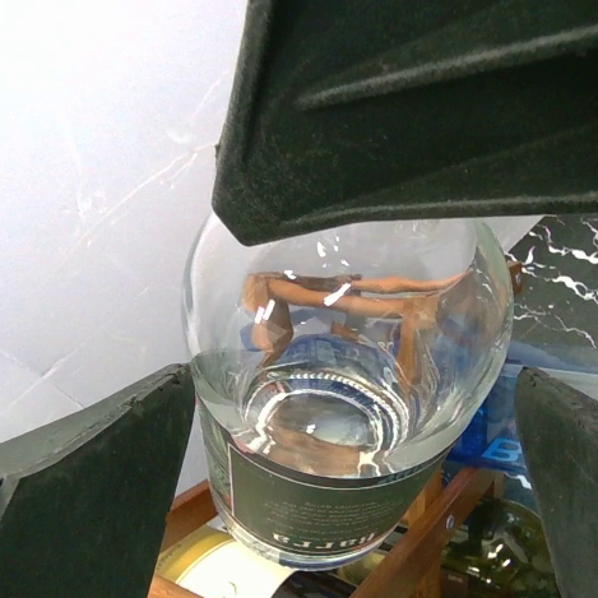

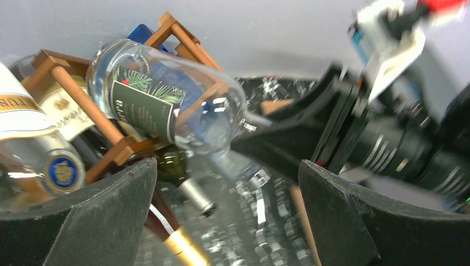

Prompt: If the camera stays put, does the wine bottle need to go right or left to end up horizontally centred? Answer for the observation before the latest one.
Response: right

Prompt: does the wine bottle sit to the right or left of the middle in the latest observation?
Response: left

